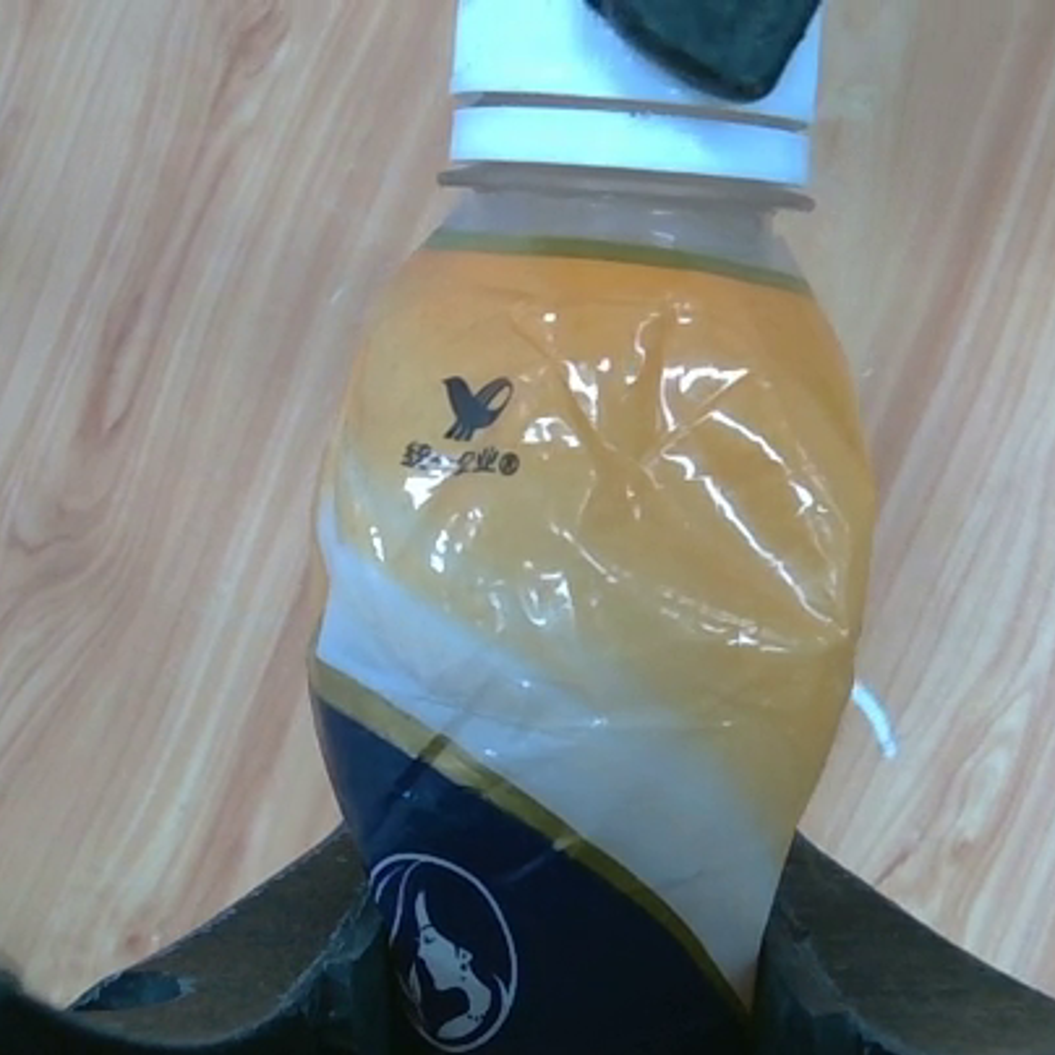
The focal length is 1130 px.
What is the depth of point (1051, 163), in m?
0.295
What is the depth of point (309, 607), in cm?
33.0
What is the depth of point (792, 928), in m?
0.089
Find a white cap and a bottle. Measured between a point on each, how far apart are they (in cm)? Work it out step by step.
White cap: pixel (562, 97), depth ≈ 8.3 cm
Bottle: pixel (594, 520), depth ≈ 7.7 cm
Offset in the image plane ≈ 3.2 cm
Depth offset = 8.3 − 7.7 = 0.6 cm
Straight-line distance = √(offset in the image plane² + depth offset²) = √(3.2² + 0.6²) = 3.3 cm
